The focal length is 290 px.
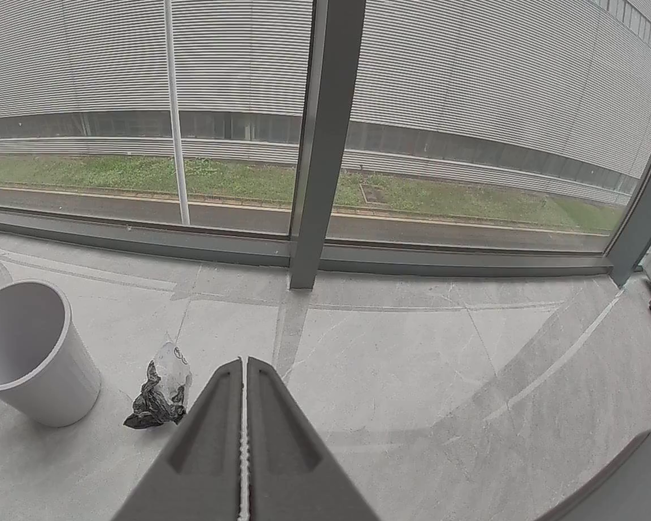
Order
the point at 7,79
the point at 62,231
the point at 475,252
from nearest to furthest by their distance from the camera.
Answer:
the point at 7,79
the point at 62,231
the point at 475,252

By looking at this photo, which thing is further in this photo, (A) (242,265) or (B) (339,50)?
(A) (242,265)

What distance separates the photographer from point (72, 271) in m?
0.660

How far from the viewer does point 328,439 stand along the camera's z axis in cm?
56.2

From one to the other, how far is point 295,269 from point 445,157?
0.517 metres

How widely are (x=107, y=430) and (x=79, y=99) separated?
0.814m

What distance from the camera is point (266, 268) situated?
85.6cm

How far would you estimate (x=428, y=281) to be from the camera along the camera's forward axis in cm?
94.5

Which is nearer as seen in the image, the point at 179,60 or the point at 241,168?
the point at 179,60

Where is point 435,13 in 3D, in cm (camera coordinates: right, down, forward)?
(29.0, -52.8, 52.7)

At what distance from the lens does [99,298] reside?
63.4cm

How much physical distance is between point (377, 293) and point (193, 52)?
795mm

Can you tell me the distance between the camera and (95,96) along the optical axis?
1.705 feet

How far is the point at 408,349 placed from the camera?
75.5 cm

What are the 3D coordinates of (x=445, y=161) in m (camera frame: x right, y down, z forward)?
(0.347, -0.262, 0.799)

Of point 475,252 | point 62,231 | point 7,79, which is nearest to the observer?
point 7,79

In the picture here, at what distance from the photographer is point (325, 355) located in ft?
2.290

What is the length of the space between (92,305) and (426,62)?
104.4cm

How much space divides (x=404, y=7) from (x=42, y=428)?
1.181 meters

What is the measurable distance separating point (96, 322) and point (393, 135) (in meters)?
0.899

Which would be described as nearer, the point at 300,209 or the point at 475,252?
the point at 300,209

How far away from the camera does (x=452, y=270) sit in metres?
0.964

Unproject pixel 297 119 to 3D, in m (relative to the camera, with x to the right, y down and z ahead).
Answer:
(-0.056, -0.340, 0.663)
